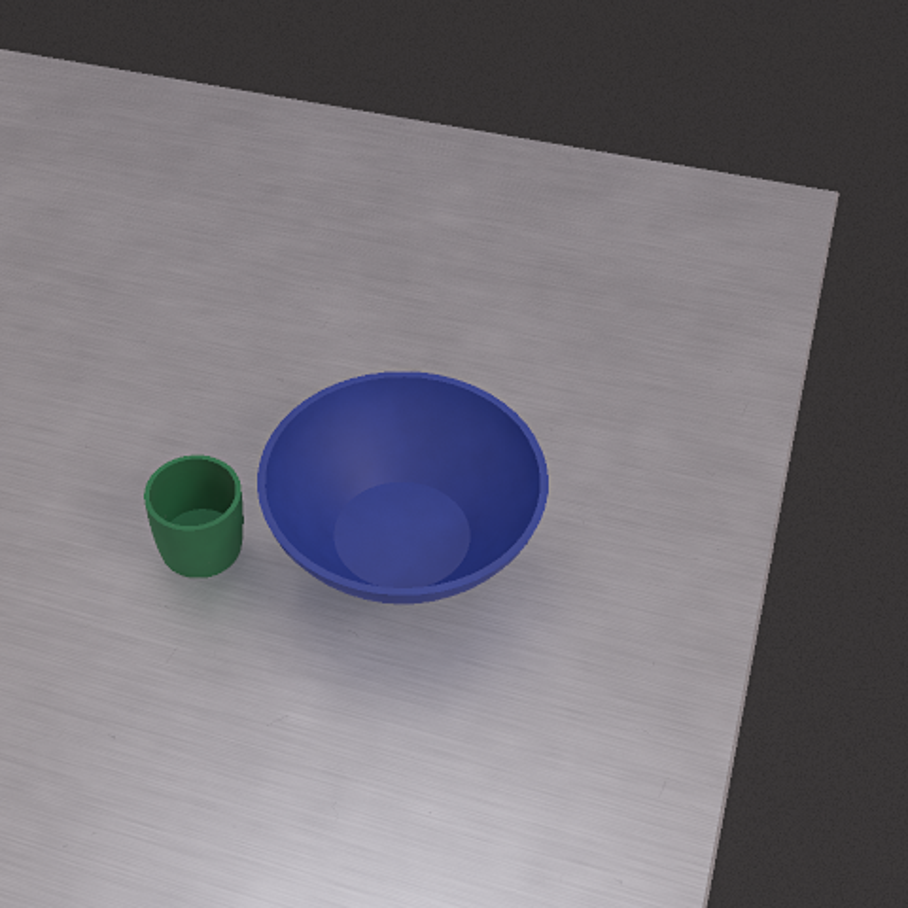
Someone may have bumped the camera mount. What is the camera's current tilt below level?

roughly 49°

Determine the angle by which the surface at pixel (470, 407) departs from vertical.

roughly 23°

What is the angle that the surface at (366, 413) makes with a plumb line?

roughly 32°

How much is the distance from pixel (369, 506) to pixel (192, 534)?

roughly 11.1 cm

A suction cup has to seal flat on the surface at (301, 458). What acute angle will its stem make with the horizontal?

roughly 34°

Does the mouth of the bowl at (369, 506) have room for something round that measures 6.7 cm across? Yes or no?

yes

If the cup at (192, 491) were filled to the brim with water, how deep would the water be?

roughly 4.0 cm

